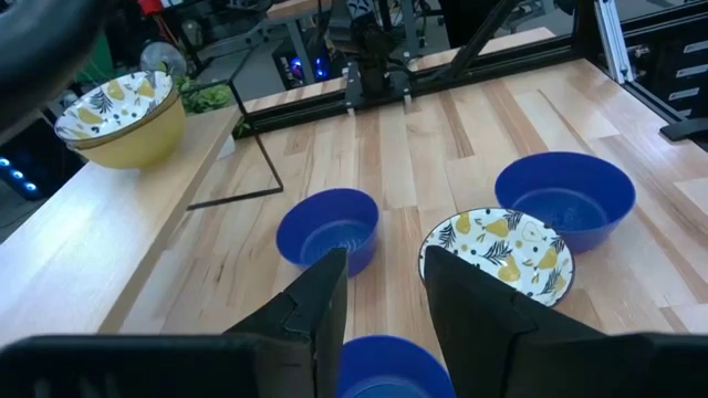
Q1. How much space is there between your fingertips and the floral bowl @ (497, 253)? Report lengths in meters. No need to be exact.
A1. ~0.27 m

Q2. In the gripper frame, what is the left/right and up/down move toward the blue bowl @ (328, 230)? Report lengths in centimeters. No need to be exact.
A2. left by 5 cm / down by 14 cm

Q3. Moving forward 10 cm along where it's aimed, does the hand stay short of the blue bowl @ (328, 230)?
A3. yes

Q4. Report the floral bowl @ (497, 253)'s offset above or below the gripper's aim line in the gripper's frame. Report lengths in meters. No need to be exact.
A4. down by 0.11 m

